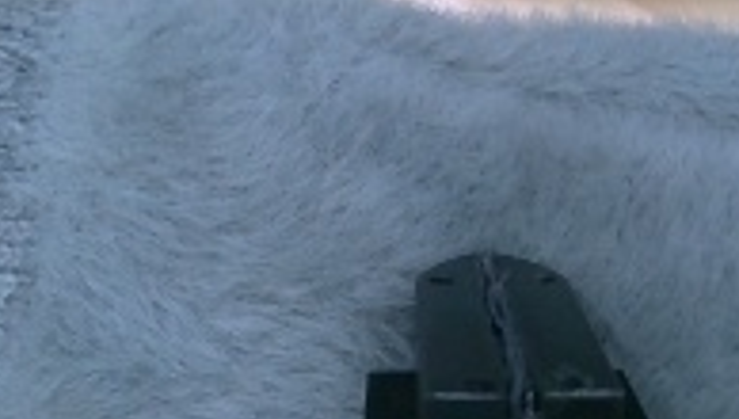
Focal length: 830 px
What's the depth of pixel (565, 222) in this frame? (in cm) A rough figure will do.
Approximately 11 cm
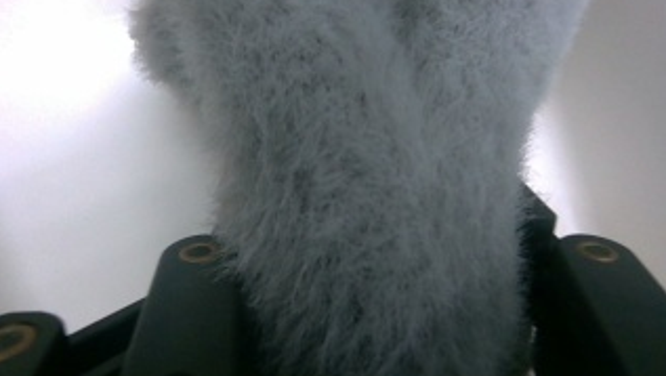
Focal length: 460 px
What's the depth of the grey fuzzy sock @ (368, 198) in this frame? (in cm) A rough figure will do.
Approximately 7 cm
